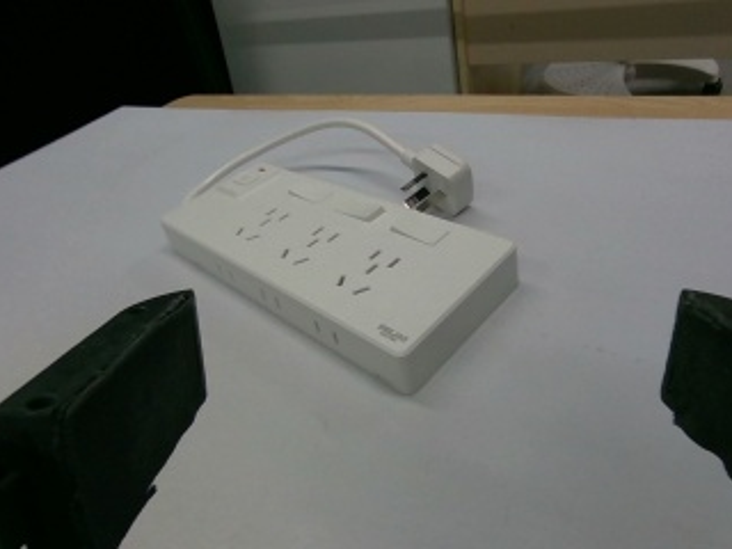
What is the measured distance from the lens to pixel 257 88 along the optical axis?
6.181 ft

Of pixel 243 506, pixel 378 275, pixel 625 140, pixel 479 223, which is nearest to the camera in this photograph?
pixel 243 506

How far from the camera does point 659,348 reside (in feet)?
0.65

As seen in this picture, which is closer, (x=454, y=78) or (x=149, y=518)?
(x=149, y=518)

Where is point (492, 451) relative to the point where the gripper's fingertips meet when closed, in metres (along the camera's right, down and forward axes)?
(0.032, 0.058, 0.066)

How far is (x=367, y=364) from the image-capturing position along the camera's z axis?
0.707 ft

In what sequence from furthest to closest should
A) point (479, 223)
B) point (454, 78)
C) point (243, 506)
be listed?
point (454, 78) > point (479, 223) > point (243, 506)

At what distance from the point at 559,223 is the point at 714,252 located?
0.08 metres

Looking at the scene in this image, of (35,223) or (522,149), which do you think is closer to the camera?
(522,149)

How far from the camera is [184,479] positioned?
0.644 ft

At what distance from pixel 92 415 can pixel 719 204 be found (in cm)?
30.6

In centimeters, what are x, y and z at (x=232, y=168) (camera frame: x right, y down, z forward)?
(-10.4, -8.3, 39.4)

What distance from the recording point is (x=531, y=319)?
8.86 inches

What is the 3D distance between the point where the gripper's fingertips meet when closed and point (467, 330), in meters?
0.12

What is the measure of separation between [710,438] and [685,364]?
0.01 meters

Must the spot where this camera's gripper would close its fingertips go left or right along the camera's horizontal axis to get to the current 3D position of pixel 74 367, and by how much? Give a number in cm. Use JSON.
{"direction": "left", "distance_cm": 5.3}

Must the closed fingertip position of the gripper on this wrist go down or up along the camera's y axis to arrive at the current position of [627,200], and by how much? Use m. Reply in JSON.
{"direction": "up", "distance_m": 0.050}

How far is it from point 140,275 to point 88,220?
12.0cm

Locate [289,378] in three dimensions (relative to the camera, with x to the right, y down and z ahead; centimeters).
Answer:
(-3.4, 4.7, 22.7)

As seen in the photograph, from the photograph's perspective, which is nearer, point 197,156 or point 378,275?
point 378,275

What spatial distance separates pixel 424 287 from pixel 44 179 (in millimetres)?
452

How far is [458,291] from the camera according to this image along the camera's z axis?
213 mm

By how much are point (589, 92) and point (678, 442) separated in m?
1.78

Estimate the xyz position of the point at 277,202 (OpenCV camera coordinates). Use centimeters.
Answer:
(-5.4, -4.5, 31.1)

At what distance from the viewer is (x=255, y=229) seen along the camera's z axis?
0.952ft

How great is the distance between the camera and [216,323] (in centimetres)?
26.9

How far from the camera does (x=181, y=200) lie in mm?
400
